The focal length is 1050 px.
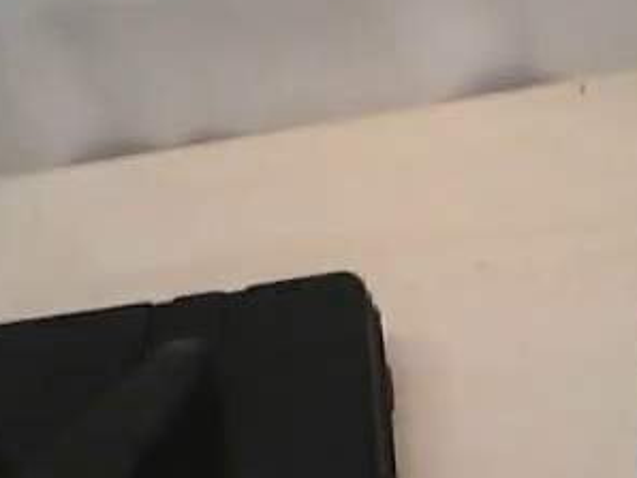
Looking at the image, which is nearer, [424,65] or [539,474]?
[539,474]

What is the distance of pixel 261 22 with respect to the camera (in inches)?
25.94

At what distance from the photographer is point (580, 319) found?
570 mm

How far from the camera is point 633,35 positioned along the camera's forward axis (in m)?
0.686

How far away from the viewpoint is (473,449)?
1.724ft

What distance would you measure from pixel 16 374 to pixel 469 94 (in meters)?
0.353

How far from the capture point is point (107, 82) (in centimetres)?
68.4

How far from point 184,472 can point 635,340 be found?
0.488 meters

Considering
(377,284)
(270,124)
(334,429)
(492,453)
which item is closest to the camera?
(334,429)

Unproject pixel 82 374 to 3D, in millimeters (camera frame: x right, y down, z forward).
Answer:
(-111, 64, 518)

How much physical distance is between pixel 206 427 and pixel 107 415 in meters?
0.015

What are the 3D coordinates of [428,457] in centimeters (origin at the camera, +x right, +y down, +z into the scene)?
(5.4, 10.7, 52.6)

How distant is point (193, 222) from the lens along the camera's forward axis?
2.226ft

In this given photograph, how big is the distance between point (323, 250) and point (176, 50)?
16.1 centimetres

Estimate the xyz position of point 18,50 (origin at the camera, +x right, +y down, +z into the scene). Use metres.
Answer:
(-0.185, -0.118, 0.661)

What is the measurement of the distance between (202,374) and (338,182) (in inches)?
22.83

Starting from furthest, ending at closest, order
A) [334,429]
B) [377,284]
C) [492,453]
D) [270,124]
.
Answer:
[270,124] > [377,284] > [492,453] > [334,429]

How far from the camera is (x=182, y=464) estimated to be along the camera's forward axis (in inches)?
4.03

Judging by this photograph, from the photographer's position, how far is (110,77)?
681mm

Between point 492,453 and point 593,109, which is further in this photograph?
point 593,109

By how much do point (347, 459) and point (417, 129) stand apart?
0.323m

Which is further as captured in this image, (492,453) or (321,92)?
(321,92)

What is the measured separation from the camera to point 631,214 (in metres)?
0.621
